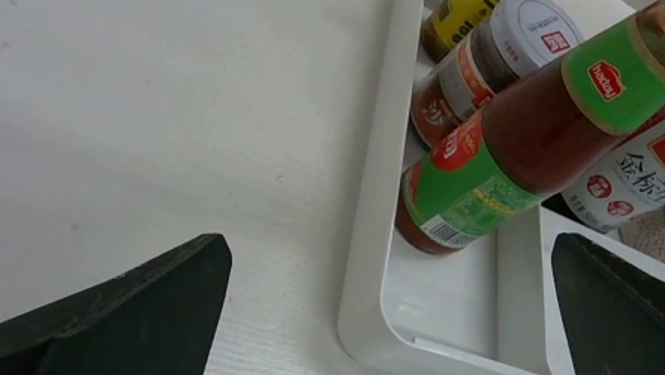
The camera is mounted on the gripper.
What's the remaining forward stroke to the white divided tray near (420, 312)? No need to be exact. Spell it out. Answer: two inches
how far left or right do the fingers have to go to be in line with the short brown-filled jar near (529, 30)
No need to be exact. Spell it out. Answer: right three inches
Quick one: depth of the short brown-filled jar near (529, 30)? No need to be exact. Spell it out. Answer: twelve inches
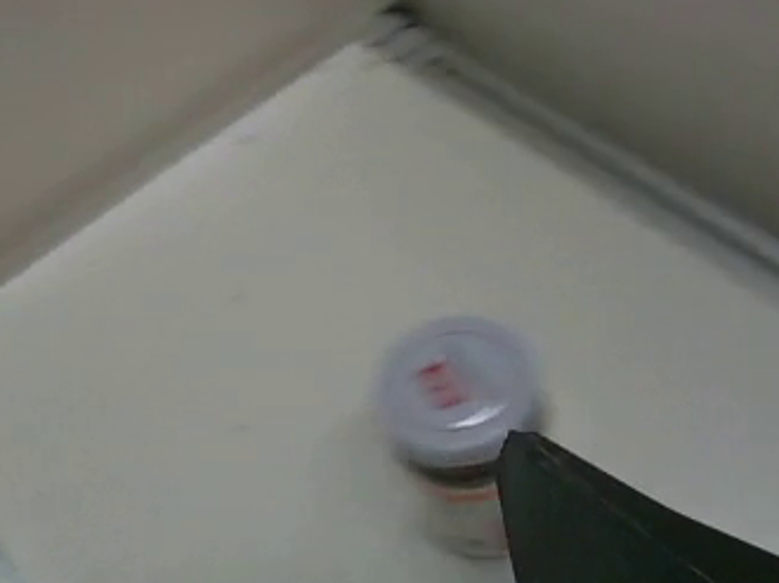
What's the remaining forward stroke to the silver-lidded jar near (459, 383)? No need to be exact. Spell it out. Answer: five inches
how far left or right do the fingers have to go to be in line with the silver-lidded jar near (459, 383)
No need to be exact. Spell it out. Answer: right three inches
